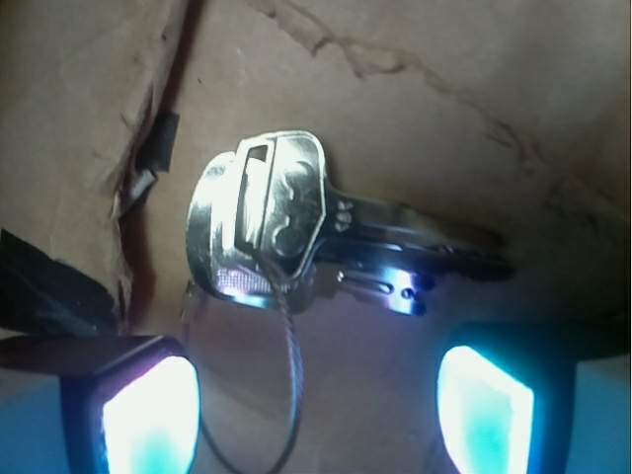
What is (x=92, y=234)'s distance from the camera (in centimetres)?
8.0

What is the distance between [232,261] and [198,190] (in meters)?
0.02

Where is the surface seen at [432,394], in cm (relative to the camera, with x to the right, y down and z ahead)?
(3.3, 3.8, 7.9)

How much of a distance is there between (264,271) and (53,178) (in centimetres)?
5.9

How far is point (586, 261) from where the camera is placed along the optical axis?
0.200 feet

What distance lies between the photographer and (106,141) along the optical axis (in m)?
0.07

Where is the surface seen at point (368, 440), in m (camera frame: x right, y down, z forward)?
(0.019, 0.055, 0.088)

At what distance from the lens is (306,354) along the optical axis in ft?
0.27

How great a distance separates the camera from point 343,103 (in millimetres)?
62

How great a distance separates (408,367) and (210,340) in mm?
52

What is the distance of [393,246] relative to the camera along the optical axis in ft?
0.22

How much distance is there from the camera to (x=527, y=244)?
0.206 feet

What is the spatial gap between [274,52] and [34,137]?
0.06 m

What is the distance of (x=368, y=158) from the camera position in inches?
2.53

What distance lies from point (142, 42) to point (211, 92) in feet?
0.05

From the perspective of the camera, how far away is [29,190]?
0.265 ft

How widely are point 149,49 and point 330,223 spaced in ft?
0.16

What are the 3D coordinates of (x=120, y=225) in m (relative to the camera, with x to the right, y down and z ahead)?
(-0.045, -0.004, 0.080)
